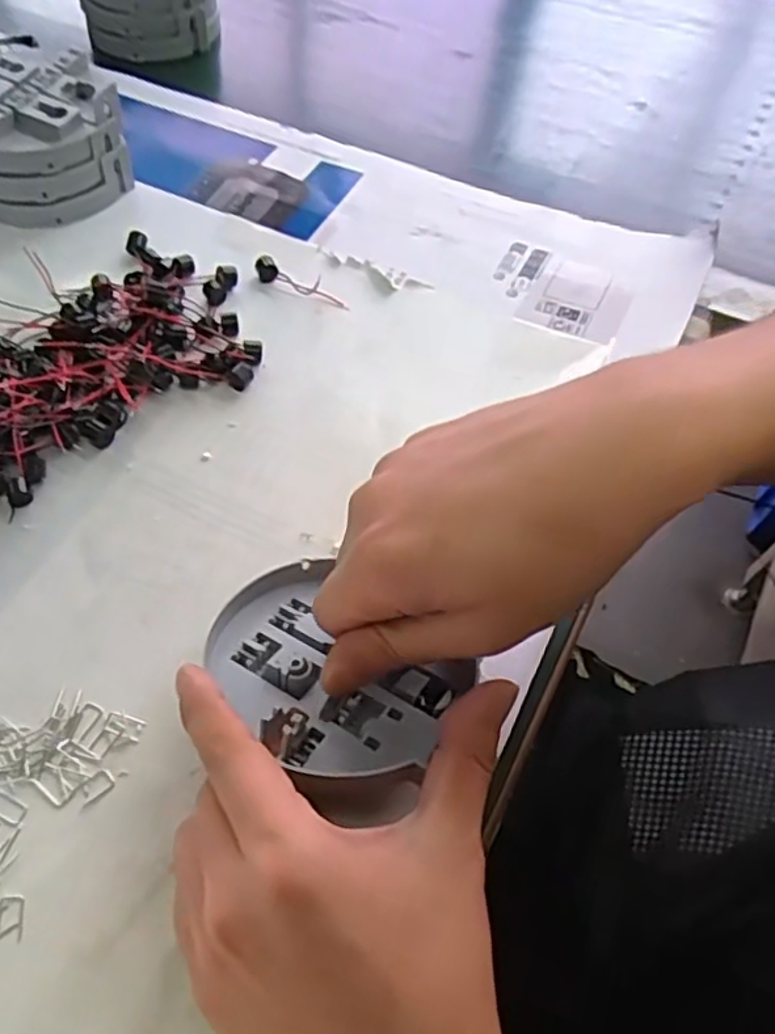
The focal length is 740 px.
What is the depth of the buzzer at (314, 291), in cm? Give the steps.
Edges: (256, 276), (348, 307)
True span ~ 5.5 cm
Span in the image = sqrt((348 - 256)**2 + (307 - 276)**2) = 97 px
Distance from the camera = focal length * true span / span in the image = 740 * 5.5 / 97 = 42.0 cm
